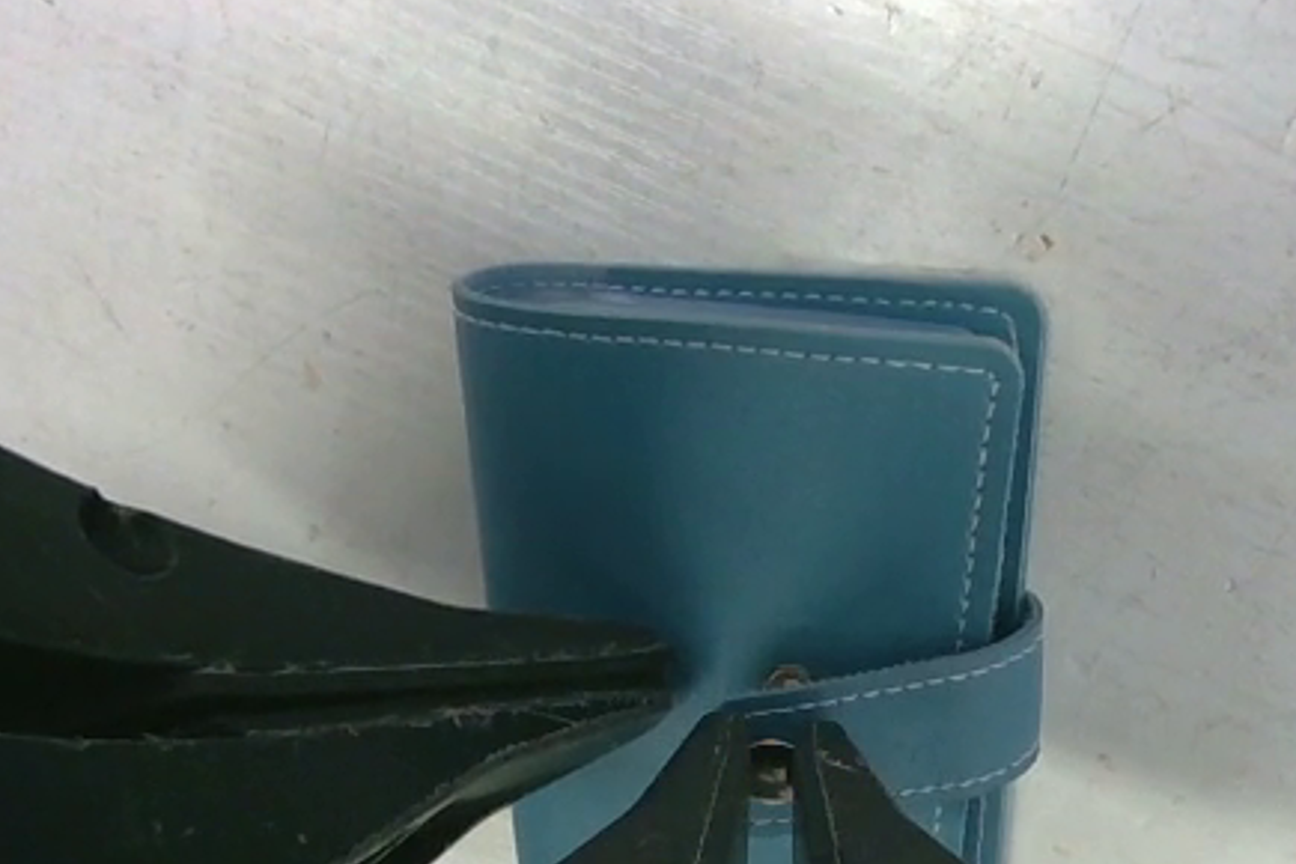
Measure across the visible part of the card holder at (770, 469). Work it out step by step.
Physical span: about 7.4 cm
Edges: (487, 572), (1023, 572)
Apparent span = 1023 - 487 = 536 px
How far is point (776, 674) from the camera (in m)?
0.159
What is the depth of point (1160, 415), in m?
0.149
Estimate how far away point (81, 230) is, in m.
0.177
